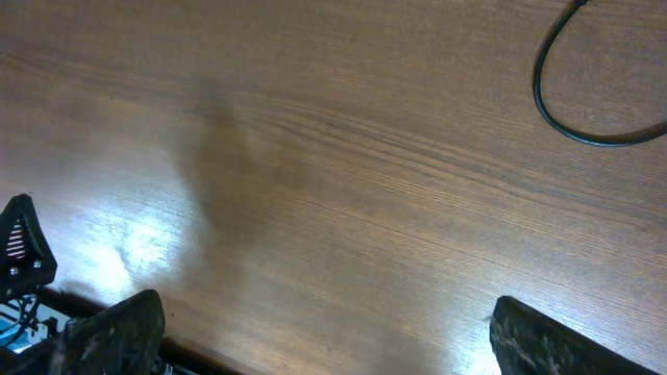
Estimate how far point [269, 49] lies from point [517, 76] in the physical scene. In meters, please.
0.27 m
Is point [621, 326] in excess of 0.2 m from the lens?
Yes
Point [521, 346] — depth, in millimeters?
81 mm
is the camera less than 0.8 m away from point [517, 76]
Yes
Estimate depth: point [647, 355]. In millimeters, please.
320 mm
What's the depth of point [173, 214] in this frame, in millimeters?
446 mm
